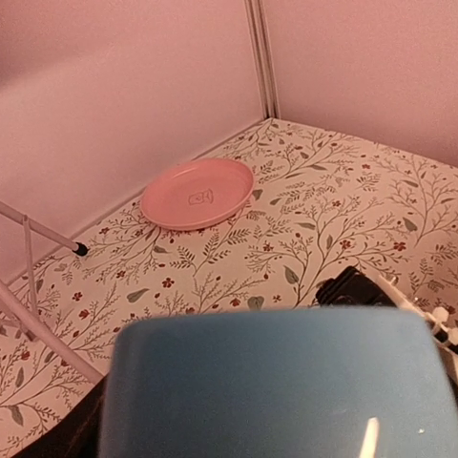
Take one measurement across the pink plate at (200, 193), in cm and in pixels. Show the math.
Actual size ≈ 19.5 cm
Opposite edges: (141, 210), (253, 178)
Size in the image = sqrt((253 - 141)^2 + (210 - 178)^2) = 116 px
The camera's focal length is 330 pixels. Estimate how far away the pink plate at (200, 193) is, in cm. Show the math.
Depth = focal length * actual size / size in the image = 330 * 19.5 / 116 = 55.5 cm
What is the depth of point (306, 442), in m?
0.039
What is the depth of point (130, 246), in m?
0.495
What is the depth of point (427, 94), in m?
0.517
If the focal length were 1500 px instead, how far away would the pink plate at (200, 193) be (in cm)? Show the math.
Depth = focal length * actual size / size in the image = 1500 * 19.5 / 116 = 252.2 cm
